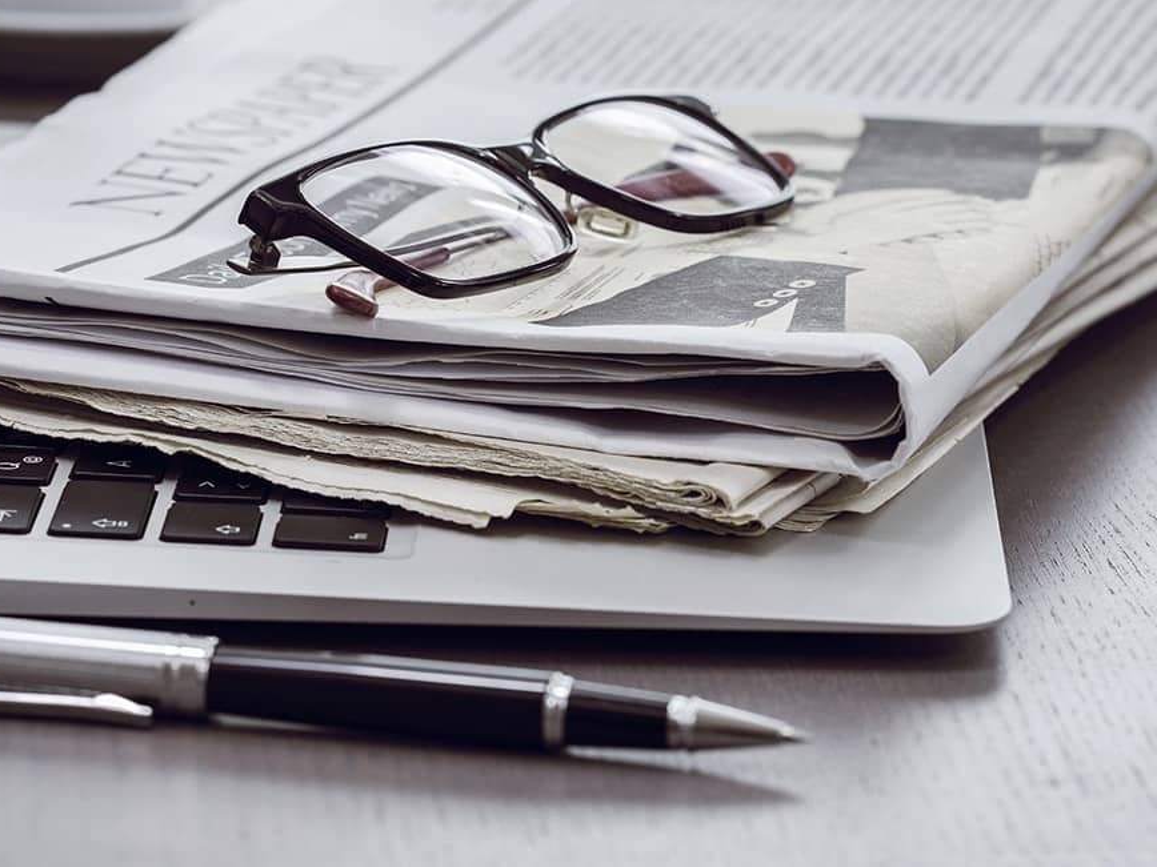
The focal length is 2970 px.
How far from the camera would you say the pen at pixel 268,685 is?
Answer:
~45.9 cm
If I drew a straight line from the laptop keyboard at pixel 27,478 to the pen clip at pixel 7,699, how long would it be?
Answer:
~4.9 cm
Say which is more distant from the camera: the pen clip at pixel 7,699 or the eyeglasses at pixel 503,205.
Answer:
the eyeglasses
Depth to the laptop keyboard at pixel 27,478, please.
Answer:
~50.2 cm
